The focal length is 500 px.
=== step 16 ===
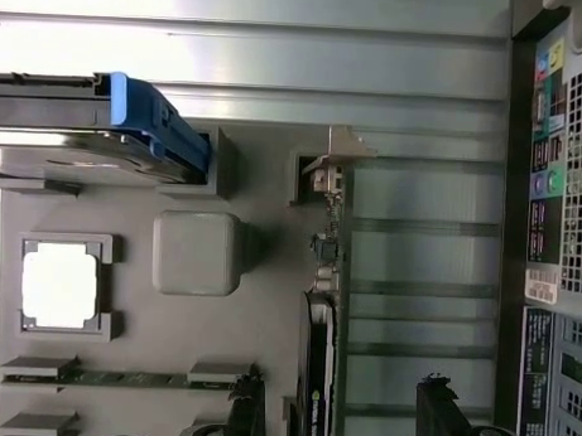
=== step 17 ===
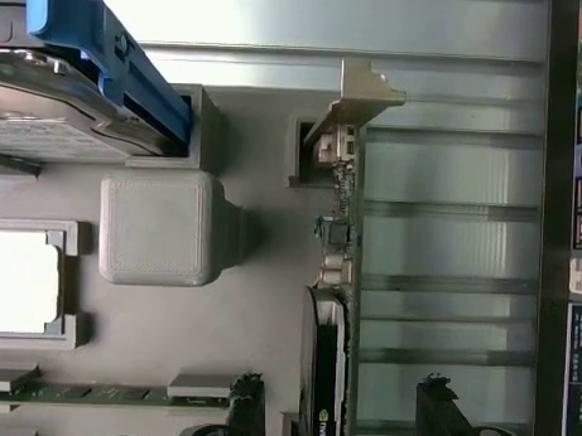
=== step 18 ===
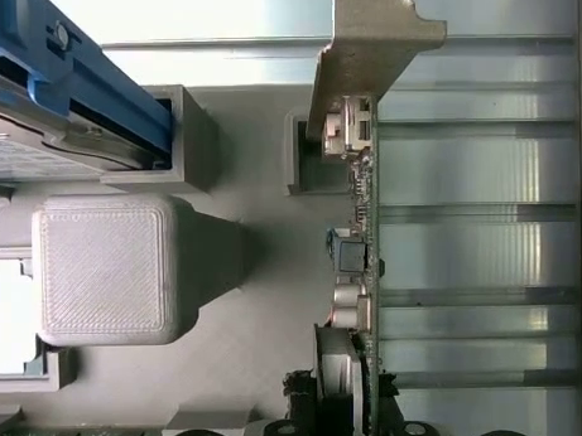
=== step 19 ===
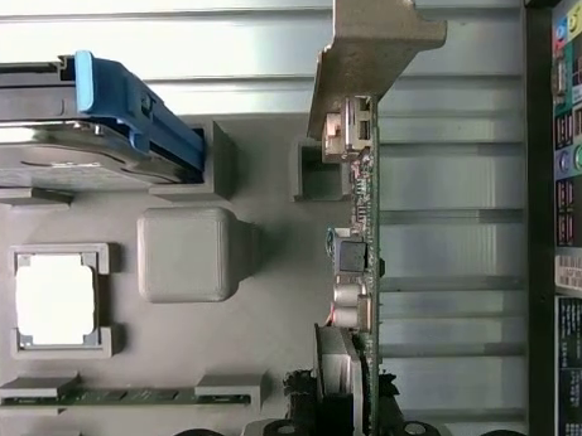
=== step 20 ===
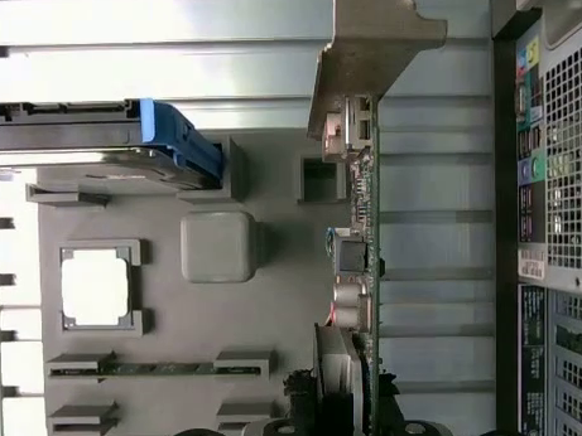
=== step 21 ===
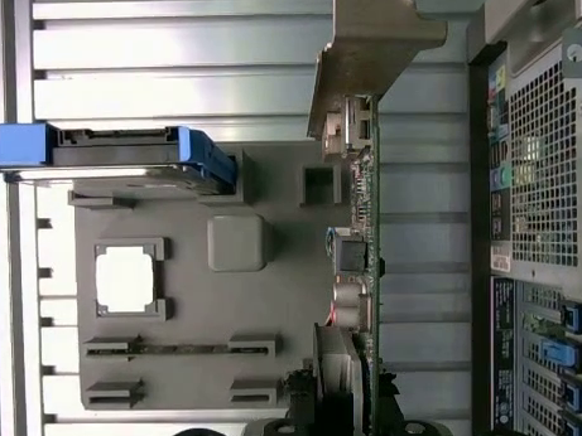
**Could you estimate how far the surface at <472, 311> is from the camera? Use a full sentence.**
The surface at <472, 311> appears at a camera distance of 37.1 cm.

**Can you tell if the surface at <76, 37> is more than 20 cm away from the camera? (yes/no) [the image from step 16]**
yes

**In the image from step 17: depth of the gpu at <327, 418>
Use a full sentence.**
The distance from the camera to the gpu at <327, 418> is 18.3 cm.

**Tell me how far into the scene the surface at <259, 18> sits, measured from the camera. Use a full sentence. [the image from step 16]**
The z-distance from the camera to the surface at <259, 18> is 32.2 cm.

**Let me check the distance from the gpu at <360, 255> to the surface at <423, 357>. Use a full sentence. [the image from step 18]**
A string stretched from the gpu at <360, 255> to the surface at <423, 357> would measure 10.4 cm.

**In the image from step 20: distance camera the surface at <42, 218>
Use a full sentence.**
The surface at <42, 218> has a depth from the camera of 34.8 cm.

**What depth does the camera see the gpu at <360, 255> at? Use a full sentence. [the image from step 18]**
Looking through the camera, the gpu at <360, 255> is about 15.5 cm away.

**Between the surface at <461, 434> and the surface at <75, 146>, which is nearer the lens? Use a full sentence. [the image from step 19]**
Of the surface at <75, 146> and the surface at <461, 434>, the shallower in depth is the surface at <75, 146>.

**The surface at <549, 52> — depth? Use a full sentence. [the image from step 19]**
From the lens, the surface at <549, 52> is about 27.2 cm away.

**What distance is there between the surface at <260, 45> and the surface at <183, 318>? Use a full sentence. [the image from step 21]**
The estimated distance from the surface at <183, 318> to the surface at <260, 45> is 22.5 cm.

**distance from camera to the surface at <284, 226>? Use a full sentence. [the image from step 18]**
Seen from the camera, the surface at <284, 226> lies at a depth of 23.3 cm.

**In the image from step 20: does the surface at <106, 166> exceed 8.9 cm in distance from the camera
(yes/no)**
yes

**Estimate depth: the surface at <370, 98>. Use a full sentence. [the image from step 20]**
Looking through the camera, the surface at <370, 98> is about 14.4 cm away.

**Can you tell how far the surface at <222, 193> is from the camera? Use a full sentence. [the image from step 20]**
The z-distance from the camera to the surface at <222, 193> is 30.4 cm.

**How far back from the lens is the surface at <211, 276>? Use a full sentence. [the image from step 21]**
The picture puts the surface at <211, 276> at a depth of 39.4 cm.

